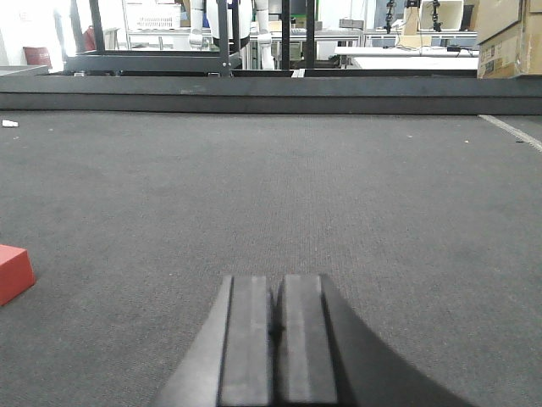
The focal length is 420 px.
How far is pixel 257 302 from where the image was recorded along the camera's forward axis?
0.097 metres

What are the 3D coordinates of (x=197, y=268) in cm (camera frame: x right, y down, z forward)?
(-6.8, 7.3, 39.2)

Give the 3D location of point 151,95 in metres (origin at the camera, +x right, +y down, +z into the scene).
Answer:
(-0.277, -0.219, 0.978)

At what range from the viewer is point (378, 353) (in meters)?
0.080

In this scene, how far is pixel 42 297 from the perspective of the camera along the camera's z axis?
13.96 inches

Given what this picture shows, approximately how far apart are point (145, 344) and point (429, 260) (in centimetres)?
26.4

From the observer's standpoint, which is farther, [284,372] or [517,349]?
[517,349]

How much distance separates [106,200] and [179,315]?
10.20 inches

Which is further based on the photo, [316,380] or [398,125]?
[398,125]

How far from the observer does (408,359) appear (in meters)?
0.289

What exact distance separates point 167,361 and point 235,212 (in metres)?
0.233

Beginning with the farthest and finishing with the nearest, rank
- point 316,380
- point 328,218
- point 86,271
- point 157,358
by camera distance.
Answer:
point 328,218 > point 86,271 > point 157,358 > point 316,380

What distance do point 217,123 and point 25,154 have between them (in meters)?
0.362

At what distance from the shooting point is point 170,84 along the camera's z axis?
968 millimetres

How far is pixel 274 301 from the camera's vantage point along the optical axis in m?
0.101

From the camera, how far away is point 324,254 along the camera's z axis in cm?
41.1

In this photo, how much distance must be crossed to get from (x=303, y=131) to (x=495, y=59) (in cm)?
52.2

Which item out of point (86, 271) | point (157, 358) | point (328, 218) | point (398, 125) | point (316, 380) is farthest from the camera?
point (398, 125)

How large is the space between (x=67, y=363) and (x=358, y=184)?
1.336ft

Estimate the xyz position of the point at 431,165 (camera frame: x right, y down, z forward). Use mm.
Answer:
(244, -36, 639)

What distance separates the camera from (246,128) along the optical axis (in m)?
0.854

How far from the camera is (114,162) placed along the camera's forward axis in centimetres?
66.7
